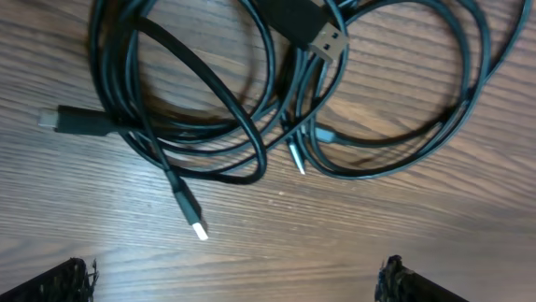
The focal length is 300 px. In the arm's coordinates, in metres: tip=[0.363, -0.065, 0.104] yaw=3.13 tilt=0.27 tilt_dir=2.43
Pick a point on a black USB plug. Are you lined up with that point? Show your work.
Black USB plug: at (298, 19)
Where the gripper would land: (198, 116)
Error right in the image ≈ 0.040 m
Error up in the image ≈ 0.059 m
Image right, in the arm's axes = (cos(yaw), sin(yaw)) = (cos(3.13), sin(3.13)) = (-1.000, 0.012)
Image up, in the arm's axes = (-sin(yaw), cos(yaw)) = (-0.012, -1.000)
Move = error right * image right + error up * image up = 0.040 * (-1.000, 0.012) + 0.059 * (-0.012, -1.000) = (-0.041, -0.059) m
Goal = tip + move = (0.363, -0.065) + (-0.041, -0.059) = (0.322, -0.124) m
Distance to move = sqrt((-0.041)^2 + (-0.059)^2) = 0.072 m
Lined up (within 0.02 m)? 0.072 >= 0.02, so no
